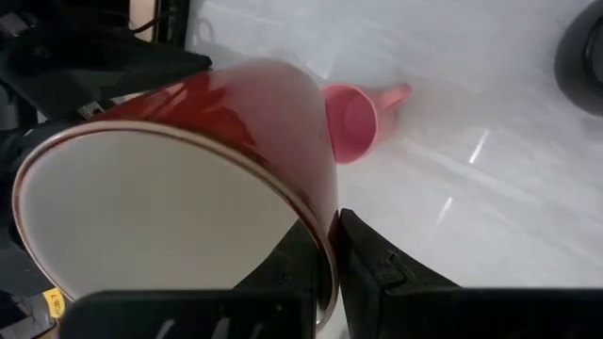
Q: Along the camera's viewing axis, how much farther is the point at (441, 87) than the point at (527, 57)? In cm, please.
A: 5.0 centimetres
Q: Which is the more distant of the point at (581, 310) and the point at (305, 42)?
A: the point at (305, 42)
Q: I'd like to know the distance between the point at (259, 17) and the point at (581, 310). In cm, please.
A: 52.3 centimetres
Q: How far does the camera sit from the point at (184, 279)? In cm, please.
A: 13.1 centimetres
Q: How far off is the point at (441, 87) from the point at (184, 279)? In cm, please.
A: 34.2 centimetres
Q: I'm wondering how far the point at (359, 128) is from the point at (305, 42). In cm, please.
A: 15.9 centimetres
Q: What is the depth value of the point at (259, 17)? In cm, please.
A: 47.8 centimetres
